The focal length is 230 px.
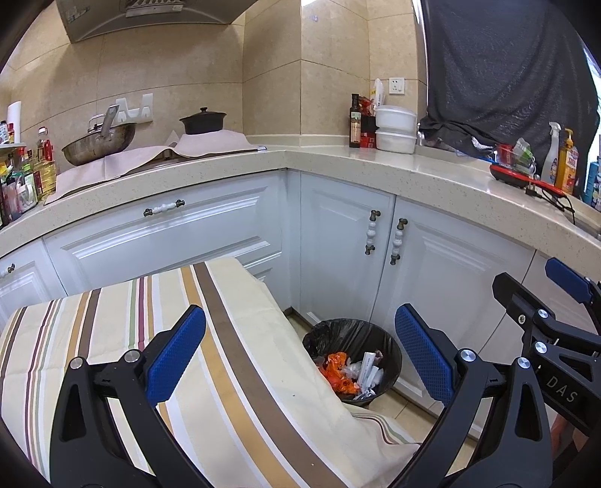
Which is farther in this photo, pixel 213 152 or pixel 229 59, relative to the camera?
pixel 229 59

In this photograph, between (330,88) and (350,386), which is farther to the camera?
(330,88)

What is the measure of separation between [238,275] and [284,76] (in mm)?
821

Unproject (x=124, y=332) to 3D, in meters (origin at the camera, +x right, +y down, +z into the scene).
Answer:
(-0.319, 0.161, 0.303)

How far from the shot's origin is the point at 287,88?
0.80 metres

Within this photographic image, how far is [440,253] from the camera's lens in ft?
1.47

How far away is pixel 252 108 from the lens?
102.4cm

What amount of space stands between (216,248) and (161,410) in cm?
55.8

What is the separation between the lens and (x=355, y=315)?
731 mm

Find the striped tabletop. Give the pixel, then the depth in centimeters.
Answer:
[112,330], 30.0 centimeters

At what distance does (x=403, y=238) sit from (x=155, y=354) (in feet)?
1.78

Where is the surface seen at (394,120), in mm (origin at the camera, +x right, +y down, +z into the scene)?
(372, -487, 778)

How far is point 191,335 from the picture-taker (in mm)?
95

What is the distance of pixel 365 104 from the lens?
84.7cm

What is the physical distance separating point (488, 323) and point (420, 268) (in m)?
0.23

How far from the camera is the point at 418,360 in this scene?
83 mm

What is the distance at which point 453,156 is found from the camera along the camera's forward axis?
763 millimetres

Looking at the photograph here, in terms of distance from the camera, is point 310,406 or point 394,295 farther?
point 394,295
